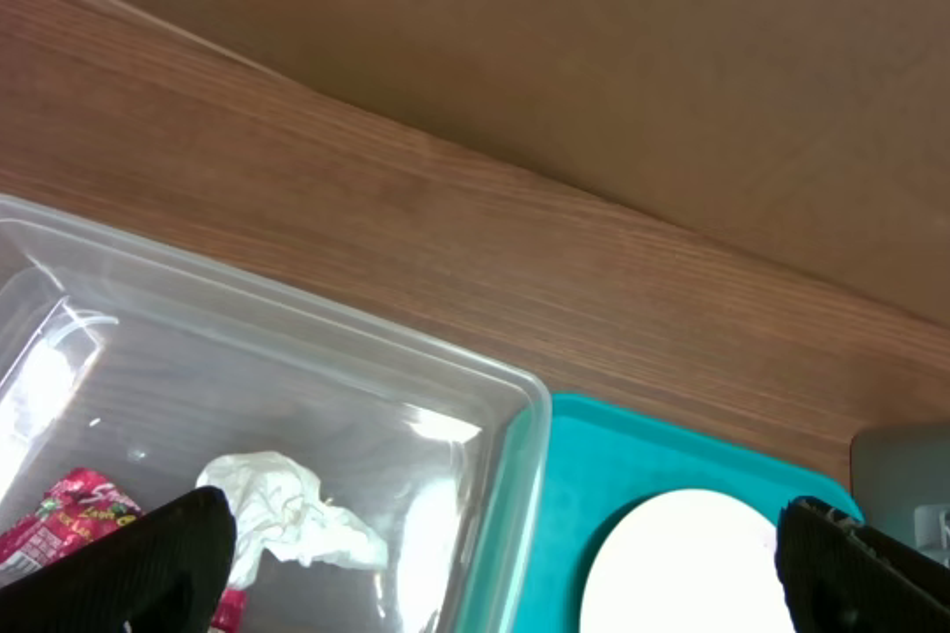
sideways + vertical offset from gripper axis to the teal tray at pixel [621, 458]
The alignment correction needed for the teal tray at pixel [621, 458] in the gripper frame is 8.5 centimetres right and 21.1 centimetres down.

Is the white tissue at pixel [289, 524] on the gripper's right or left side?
Hmm, left.

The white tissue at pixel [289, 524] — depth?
The white tissue at pixel [289, 524] sits about 31.3 centimetres away.

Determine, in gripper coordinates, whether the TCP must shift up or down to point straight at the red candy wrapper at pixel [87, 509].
In the gripper frame, pointing straight at the red candy wrapper at pixel [87, 509] requires the gripper to move down.

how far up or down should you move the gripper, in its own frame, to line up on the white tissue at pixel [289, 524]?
The gripper's vertical error to the white tissue at pixel [289, 524], expressed in its own frame, is 16.8 centimetres down.

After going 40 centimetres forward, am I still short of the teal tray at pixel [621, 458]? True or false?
false

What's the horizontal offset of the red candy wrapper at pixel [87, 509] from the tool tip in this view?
Around 22.6 centimetres left.

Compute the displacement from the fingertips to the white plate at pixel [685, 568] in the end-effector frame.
Go 12.8 centimetres right, 27.2 centimetres down and 21.9 centimetres forward.

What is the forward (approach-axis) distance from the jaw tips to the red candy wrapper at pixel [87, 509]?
15.6 centimetres from the fingertips.

